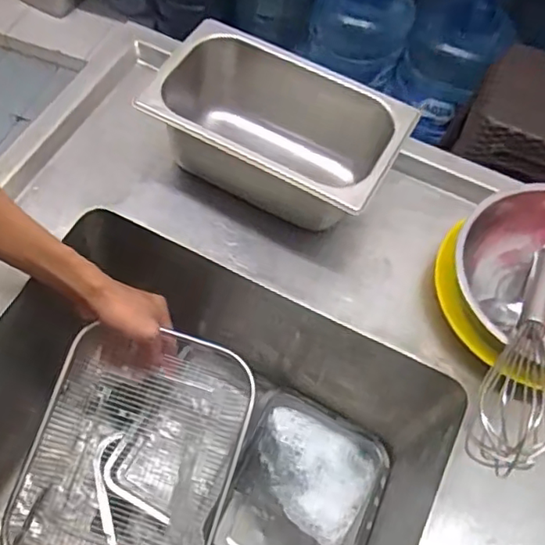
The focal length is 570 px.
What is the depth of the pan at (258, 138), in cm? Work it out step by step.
Edge pixels: (157, 72), (384, 178)
Real size ≈ 27.6 cm
Apparent size = sqrt((384 - 157)^2 + (178 - 72)^2) = 251 px
Distance = focal length * real size / apparent size = 570 * 27.6 / 251 = 62.7 cm
